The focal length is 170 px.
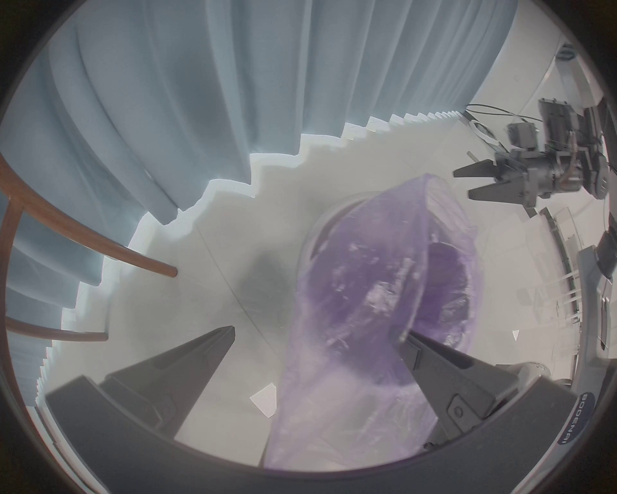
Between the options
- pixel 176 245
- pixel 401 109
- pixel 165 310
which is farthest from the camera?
pixel 401 109

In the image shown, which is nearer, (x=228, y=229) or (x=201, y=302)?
(x=201, y=302)

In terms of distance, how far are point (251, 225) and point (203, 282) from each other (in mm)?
190

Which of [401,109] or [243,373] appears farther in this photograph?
[401,109]

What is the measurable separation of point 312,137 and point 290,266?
526 millimetres

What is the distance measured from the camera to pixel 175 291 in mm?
343

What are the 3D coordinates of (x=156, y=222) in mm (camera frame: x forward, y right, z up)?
(403, -474, 76)

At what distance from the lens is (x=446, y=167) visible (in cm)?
65.0

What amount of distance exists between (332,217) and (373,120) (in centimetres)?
89.2

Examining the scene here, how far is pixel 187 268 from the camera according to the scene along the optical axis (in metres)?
0.369

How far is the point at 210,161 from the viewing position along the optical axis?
38.6 centimetres

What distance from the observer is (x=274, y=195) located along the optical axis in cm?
47.3

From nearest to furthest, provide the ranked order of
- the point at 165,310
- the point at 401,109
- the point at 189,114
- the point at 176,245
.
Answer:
the point at 189,114
the point at 165,310
the point at 176,245
the point at 401,109

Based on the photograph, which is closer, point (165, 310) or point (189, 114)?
point (189, 114)

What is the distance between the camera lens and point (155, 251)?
0.371 m

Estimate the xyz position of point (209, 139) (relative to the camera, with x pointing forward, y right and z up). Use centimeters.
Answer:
(32.3, -24.0, 26.0)

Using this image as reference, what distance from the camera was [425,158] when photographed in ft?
2.118

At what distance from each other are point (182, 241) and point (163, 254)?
68mm

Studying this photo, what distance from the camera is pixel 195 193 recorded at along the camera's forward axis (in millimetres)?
388

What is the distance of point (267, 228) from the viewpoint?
0.431m

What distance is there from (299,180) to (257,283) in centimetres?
33.4

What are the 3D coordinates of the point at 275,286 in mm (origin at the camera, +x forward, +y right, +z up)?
(379, -75, -92)

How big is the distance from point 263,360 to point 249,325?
8.3 centimetres
